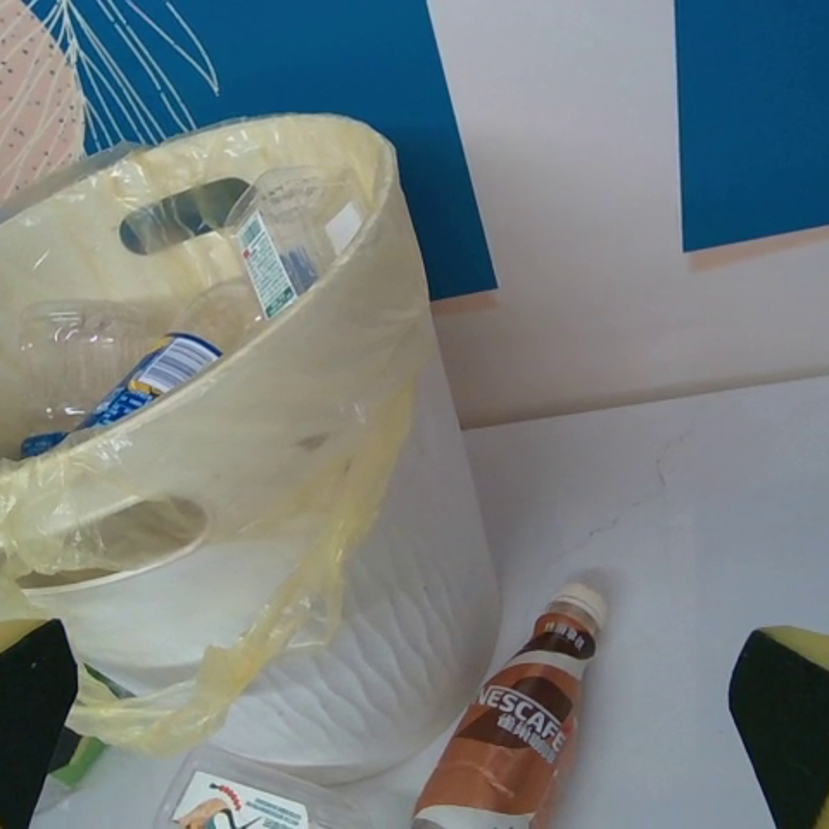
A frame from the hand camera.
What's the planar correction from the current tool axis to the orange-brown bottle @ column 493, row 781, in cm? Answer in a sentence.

To center the orange-brown bottle @ column 493, row 781 on the tool axis, the gripper moves 4.4 cm to the right and 22.3 cm down.

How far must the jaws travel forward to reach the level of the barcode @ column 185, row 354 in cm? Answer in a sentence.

The axial distance from the jaws to the barcode @ column 185, row 354 is 24.0 cm.

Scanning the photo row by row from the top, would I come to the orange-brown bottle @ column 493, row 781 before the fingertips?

No.

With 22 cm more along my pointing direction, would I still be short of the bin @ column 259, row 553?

No

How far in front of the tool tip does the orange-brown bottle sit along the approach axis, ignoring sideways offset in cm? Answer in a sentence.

The approach depth from the fingertips to the orange-brown bottle is about 13.6 cm.

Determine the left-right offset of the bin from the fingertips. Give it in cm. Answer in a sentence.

I need to move sideways to line up with the bin, and the move is 4.8 cm to the left.

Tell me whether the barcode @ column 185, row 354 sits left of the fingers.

Yes

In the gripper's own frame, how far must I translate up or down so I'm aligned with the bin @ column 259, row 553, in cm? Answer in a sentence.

The TCP, moving up or down in the gripper's frame to center on the bin @ column 259, row 553, needs to go 7.5 cm down.

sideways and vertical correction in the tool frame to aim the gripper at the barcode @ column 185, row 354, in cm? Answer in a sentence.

The alignment correction needed for the barcode @ column 185, row 354 in the tool frame is 10.5 cm to the left and 5.1 cm down.

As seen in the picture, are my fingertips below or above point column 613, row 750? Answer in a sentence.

In the picture, the fingertips are above point column 613, row 750.

